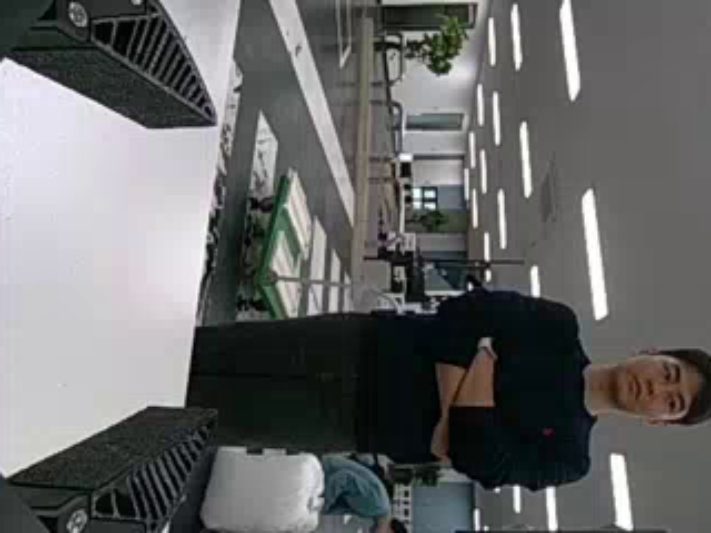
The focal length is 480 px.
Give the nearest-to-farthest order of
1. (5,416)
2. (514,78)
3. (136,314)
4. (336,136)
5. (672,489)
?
(5,416) < (136,314) < (672,489) < (336,136) < (514,78)

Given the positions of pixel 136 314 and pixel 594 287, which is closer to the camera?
pixel 136 314

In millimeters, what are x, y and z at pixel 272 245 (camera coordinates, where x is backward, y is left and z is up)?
(-2774, 465, 119)

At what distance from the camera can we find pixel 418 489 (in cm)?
932.6

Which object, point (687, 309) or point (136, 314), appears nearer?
point (136, 314)

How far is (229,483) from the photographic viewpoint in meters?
2.348

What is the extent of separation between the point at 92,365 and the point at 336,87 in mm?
5821

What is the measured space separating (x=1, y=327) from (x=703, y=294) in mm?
3307

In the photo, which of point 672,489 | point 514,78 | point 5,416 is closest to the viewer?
point 5,416

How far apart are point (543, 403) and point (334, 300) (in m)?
4.698

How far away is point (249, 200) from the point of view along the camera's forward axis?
9.871 ft

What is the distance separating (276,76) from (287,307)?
170.5 centimetres

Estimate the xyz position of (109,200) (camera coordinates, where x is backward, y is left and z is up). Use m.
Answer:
(-0.497, 0.242, 0.065)

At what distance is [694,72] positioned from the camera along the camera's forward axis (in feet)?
9.278

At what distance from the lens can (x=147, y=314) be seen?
1.834 ft

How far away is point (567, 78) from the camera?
544.4 cm

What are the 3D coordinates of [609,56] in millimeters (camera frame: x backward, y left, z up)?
(-4203, -2322, 1922)

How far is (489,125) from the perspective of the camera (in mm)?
8282

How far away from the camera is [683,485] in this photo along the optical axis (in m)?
2.900

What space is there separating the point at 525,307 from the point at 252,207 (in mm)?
2306

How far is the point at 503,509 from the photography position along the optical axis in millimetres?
8517

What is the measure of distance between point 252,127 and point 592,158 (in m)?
3.430

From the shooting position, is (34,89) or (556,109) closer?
(34,89)
